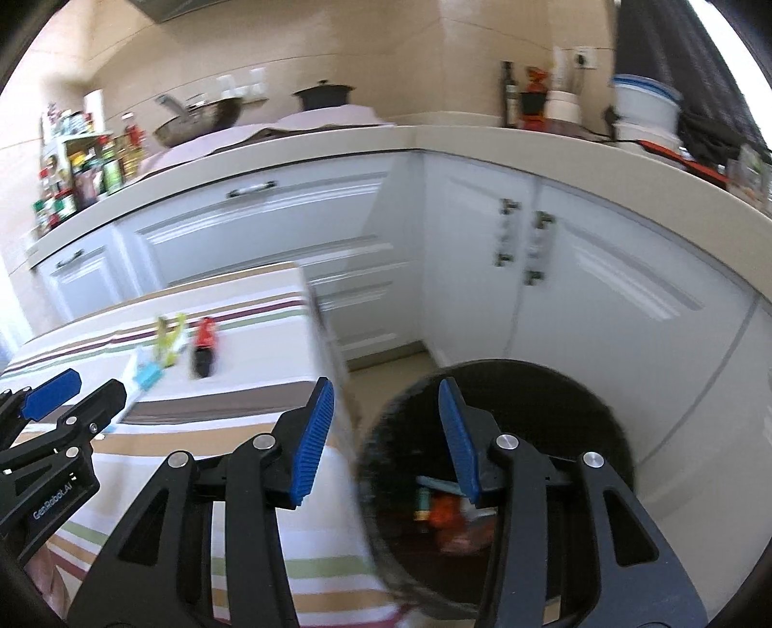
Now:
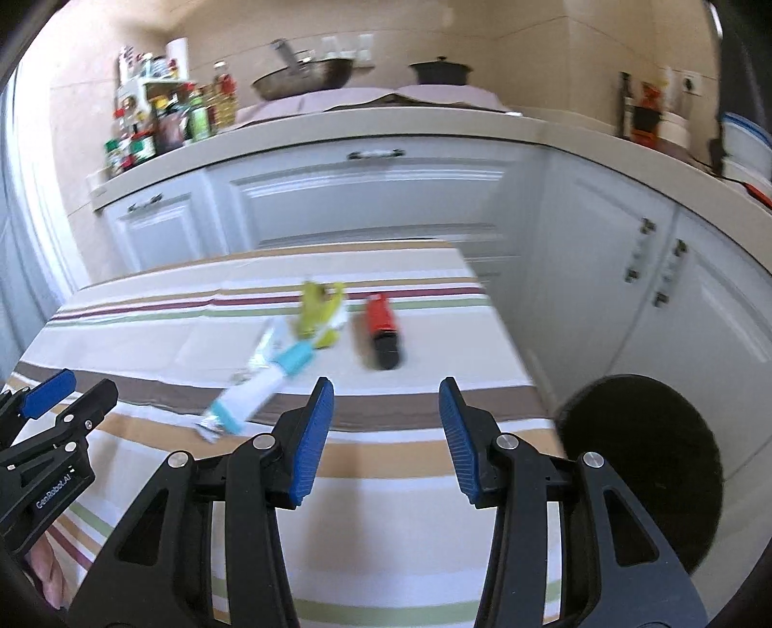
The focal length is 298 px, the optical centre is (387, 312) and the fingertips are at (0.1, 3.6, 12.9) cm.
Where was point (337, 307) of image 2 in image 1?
[178, 335]
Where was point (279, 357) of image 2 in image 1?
[136, 376]
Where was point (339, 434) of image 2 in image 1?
[165, 426]
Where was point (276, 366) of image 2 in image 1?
[135, 383]
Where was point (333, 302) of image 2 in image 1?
[175, 331]
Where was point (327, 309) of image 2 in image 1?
[170, 337]
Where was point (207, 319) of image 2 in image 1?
[107, 355]
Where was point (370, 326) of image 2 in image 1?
[194, 345]
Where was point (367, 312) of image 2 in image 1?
[198, 335]
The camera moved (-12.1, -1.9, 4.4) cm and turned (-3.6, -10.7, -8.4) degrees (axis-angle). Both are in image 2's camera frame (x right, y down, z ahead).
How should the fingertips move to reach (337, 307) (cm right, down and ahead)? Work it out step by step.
Same point in image 1: (178, 335)
Lens distortion: too large to triangulate
Depth ≈ 24.4 cm
Right of the camera = (x - centre x) * depth / focal length = (337 - 387) * 24.4 / 298 = -4.1 cm
Down from the camera = (y - centre y) * depth / focal length = (307 - 312) * 24.4 / 298 = -0.4 cm
From the fingertips = (right, down, depth) - fingertips = (-4.1, -0.4, 24.4) - (0.1, 3.6, 12.9) = (-4.2, -4.0, 11.5) cm
Between the fingers? no
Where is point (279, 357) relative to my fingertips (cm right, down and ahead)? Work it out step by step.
Same point in image 1: (136, 376)
Lens distortion: too large to triangulate
Depth ≈ 20.5 cm
Right of the camera ≈ -7.9 cm
Down from the camera ≈ 3.3 cm
From the fingertips = (right, down, depth) - fingertips = (-7.9, 3.3, 20.5) - (0.1, 3.6, 12.9) = (-8.0, -0.3, 7.6) cm
Between the fingers? no
